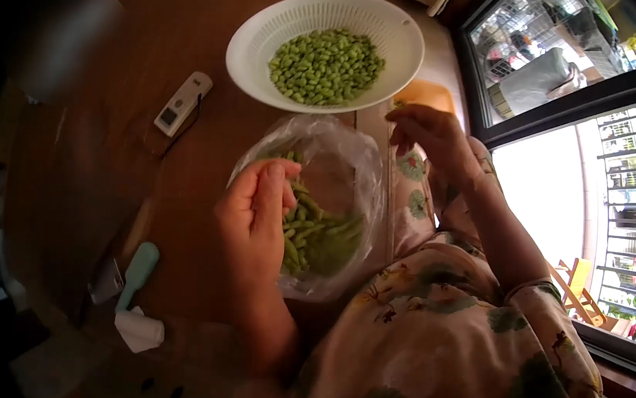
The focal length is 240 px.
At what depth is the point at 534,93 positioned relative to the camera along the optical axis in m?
0.694

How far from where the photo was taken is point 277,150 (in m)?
0.343

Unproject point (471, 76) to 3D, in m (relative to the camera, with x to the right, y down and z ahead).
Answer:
(0.713, -0.617, 0.857)

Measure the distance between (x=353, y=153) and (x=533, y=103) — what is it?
3.714ft

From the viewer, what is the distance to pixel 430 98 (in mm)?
738

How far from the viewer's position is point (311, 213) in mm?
339

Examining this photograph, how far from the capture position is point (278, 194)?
0.634 ft

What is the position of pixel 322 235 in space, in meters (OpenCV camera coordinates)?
(0.006, 0.053, 0.346)

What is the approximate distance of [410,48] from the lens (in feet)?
0.961

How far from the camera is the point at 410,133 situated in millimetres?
271

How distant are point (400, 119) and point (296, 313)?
287mm

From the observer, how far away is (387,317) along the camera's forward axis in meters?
0.251

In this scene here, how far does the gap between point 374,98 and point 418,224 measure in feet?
0.773

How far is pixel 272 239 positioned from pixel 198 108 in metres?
0.302

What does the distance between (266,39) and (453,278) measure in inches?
19.29

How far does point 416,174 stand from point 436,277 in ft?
0.618

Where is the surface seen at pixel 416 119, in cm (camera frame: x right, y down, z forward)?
(11.5, -9.7, 25.6)

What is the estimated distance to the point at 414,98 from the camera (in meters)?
0.796
